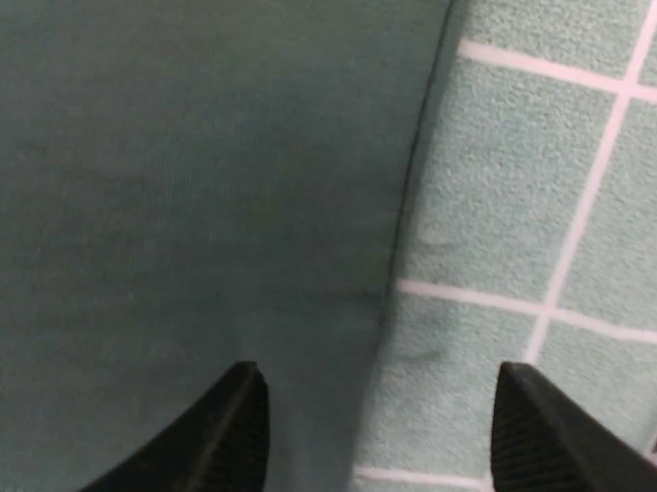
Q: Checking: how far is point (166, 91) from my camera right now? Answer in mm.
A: 116 mm or so.
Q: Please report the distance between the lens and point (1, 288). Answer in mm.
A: Approximately 127 mm.
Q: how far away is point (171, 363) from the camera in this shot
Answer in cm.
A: The camera is 13.5 cm from point (171, 363).
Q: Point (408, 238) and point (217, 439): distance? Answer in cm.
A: 6.1 cm or so.
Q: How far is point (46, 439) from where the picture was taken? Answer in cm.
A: 13.9 cm or so.
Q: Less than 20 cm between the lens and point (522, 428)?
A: Yes
